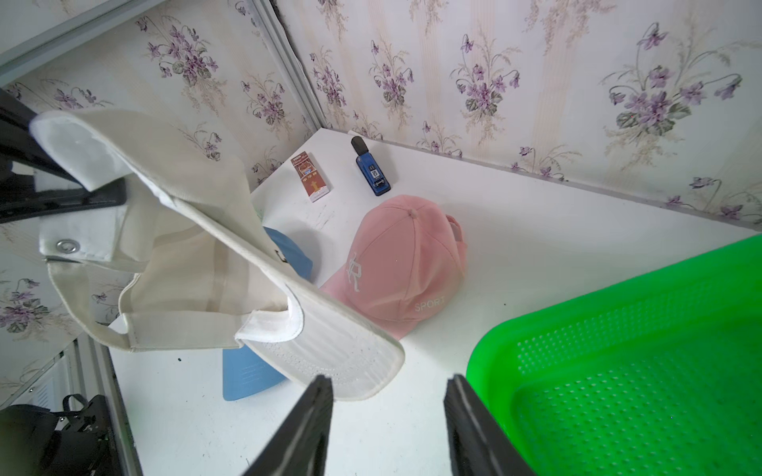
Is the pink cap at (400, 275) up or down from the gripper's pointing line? Down
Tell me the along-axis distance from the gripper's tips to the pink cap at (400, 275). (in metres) 0.228 m
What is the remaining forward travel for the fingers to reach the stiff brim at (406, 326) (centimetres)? 22.4 cm
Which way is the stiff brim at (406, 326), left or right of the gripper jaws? Right
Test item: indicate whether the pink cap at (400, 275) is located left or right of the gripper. Right
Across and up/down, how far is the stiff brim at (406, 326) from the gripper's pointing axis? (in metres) Right: 0.030 m and down: 0.188 m
